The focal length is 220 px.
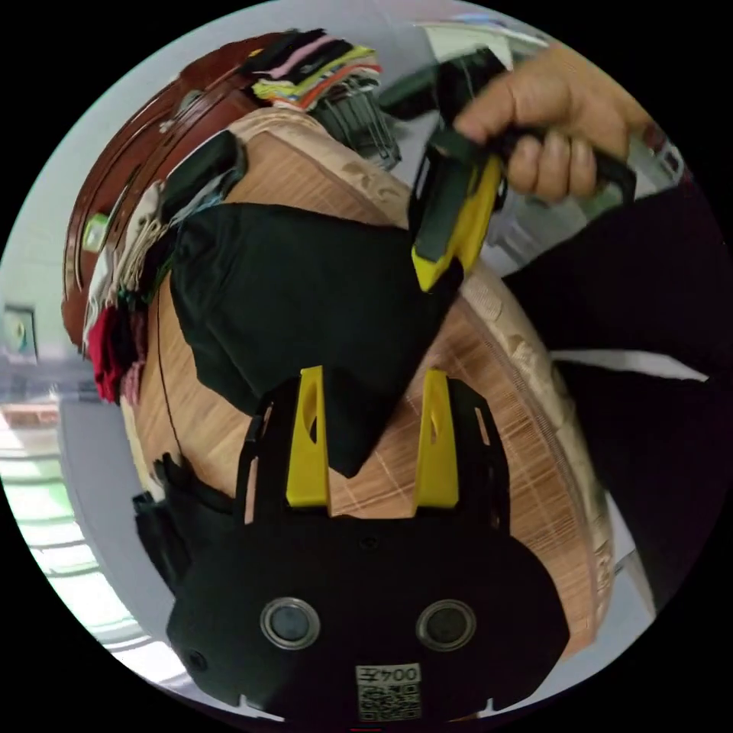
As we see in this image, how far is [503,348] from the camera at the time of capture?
0.21 metres

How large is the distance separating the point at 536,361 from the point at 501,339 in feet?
0.16

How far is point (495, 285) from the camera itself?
0.717 feet

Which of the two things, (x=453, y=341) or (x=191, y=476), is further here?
(x=191, y=476)

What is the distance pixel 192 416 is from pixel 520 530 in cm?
66.3

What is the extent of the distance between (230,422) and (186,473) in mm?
258

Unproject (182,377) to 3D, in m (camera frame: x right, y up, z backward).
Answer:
(-0.475, -0.010, -0.431)

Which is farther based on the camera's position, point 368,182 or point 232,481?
point 232,481

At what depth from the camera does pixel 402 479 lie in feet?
0.80

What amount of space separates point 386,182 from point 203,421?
58.4cm

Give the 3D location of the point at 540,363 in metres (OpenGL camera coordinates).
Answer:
(0.189, 0.012, -0.193)

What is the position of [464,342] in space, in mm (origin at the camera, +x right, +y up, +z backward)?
(104, 34, -220)

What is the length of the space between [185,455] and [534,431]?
2.404ft

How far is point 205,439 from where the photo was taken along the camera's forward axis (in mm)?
392

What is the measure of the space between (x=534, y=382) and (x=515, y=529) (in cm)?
18.3

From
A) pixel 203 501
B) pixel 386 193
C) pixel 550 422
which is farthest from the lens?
pixel 203 501

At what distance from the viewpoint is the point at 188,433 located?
1.381 ft

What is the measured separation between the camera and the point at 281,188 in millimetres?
329

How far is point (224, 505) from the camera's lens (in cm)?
34.6

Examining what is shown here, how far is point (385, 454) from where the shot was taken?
251mm

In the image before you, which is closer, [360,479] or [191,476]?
[360,479]

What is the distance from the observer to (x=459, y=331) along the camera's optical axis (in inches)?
8.73

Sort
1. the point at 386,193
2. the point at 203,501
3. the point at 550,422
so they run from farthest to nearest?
the point at 203,501 > the point at 386,193 > the point at 550,422
